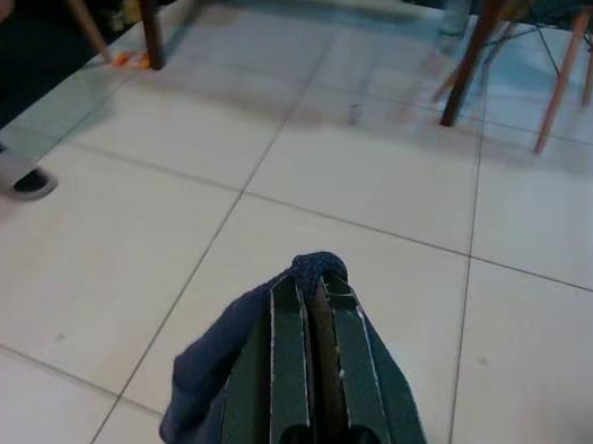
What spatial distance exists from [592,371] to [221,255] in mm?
766

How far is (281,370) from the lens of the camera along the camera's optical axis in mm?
75

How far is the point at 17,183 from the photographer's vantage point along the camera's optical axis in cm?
108.7

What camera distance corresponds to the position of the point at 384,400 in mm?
71

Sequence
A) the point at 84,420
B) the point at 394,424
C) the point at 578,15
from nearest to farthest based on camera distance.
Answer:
the point at 394,424 → the point at 84,420 → the point at 578,15

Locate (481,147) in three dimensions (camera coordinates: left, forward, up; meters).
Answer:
(-0.513, 1.309, 0.206)

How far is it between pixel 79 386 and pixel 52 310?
0.18m

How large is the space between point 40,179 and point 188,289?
19.44 inches

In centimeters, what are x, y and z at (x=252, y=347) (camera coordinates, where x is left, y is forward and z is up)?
(0.8, 8.1, -2.2)

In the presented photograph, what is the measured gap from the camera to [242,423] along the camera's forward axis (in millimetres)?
68

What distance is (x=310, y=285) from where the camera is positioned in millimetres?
98

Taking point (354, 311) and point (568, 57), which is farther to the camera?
point (568, 57)

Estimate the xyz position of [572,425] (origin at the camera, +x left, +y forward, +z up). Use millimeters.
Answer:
(-491, 840, -363)

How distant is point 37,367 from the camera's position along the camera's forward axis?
2.786 ft

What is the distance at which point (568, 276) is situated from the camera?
1031 millimetres

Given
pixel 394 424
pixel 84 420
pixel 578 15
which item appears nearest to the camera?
pixel 394 424

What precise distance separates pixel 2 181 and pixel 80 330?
1.481 feet

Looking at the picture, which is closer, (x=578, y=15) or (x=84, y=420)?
(x=84, y=420)

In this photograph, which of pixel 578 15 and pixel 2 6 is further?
pixel 578 15

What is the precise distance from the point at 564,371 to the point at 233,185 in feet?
2.66

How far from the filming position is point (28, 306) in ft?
3.03

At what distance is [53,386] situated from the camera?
829 millimetres

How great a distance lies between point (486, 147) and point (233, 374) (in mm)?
1363
